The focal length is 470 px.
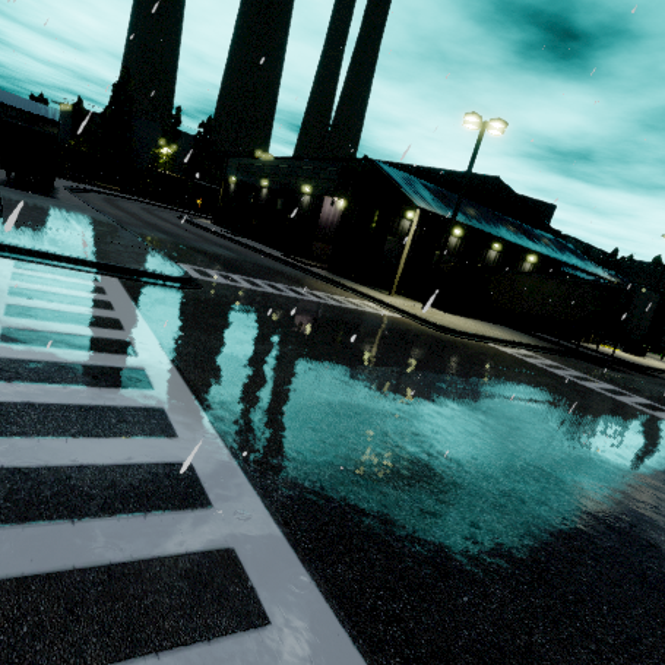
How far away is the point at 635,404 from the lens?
55.7 ft

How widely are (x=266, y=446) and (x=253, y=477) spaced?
2.67 feet

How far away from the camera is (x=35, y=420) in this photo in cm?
499

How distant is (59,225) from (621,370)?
97.5 feet

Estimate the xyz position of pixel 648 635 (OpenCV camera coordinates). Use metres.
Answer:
(2.99, 2.87, 4.16)

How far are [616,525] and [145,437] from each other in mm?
6412

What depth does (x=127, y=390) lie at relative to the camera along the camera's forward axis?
634 cm

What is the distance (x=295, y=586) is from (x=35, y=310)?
24.8 ft

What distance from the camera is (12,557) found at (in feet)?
10.4

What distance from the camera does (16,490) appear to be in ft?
12.6

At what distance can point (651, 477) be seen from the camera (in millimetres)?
8948

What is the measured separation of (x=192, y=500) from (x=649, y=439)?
12.5m

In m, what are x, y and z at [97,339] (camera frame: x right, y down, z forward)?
(-4.00, 0.15, 7.99)

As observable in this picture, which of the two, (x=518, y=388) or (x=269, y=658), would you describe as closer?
(x=269, y=658)

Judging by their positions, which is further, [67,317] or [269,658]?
[67,317]

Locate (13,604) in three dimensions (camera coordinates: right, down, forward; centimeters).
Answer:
(-201, 172, 281)

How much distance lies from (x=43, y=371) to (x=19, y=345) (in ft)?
3.35

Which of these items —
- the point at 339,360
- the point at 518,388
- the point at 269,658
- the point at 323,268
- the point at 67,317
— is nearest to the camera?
the point at 269,658

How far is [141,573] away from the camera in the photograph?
10.9 feet

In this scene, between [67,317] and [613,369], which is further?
[613,369]

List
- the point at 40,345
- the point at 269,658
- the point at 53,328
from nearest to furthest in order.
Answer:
the point at 269,658
the point at 40,345
the point at 53,328

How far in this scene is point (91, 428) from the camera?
512 centimetres

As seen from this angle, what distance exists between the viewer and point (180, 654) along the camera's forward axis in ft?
9.09
